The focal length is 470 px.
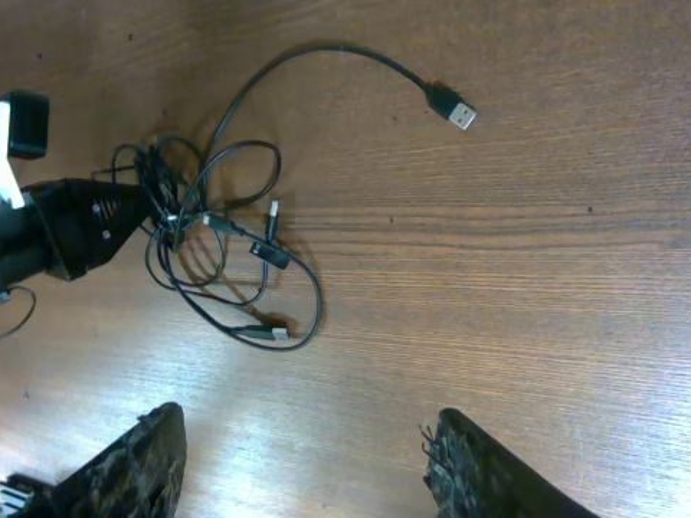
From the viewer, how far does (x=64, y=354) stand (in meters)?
0.539

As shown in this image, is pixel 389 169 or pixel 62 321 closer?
pixel 389 169

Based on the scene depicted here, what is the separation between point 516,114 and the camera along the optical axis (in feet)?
0.969

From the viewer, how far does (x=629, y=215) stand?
282 mm

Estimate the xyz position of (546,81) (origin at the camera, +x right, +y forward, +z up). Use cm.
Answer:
(11.9, 28.6, 10.6)

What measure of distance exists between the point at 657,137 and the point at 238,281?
31.5 cm

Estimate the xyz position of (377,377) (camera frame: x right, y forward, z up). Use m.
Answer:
(0.025, 0.370, -0.093)

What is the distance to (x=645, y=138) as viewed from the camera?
272 mm

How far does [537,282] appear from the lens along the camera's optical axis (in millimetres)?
309

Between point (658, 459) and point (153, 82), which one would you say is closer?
point (658, 459)

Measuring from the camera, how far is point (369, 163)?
0.340 meters

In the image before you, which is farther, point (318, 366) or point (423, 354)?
point (318, 366)

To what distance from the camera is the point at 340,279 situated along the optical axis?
14.47 inches

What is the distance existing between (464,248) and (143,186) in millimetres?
266

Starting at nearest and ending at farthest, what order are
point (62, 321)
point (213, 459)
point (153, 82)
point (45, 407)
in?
point (153, 82) → point (213, 459) → point (62, 321) → point (45, 407)

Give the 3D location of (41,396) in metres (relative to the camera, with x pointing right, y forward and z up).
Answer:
(-0.396, 0.578, -0.179)

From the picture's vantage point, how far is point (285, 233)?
1.244 ft

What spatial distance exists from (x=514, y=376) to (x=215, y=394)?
276 millimetres

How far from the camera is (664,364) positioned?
0.952ft

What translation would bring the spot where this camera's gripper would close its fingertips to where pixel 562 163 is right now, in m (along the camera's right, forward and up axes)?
(0.137, 0.196, 0.093)

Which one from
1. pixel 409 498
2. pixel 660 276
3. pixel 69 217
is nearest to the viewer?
pixel 660 276

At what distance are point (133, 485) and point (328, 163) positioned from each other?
12.02 inches

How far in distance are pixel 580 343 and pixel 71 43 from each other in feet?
1.685

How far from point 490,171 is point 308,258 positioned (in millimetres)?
151

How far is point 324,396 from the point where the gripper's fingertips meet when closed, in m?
0.311

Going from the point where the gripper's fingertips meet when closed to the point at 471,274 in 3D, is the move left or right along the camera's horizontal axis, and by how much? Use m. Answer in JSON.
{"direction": "right", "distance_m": 0.092}

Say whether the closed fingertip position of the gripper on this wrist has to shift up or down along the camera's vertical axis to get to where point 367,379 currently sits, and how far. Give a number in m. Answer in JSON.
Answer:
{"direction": "down", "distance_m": 0.061}
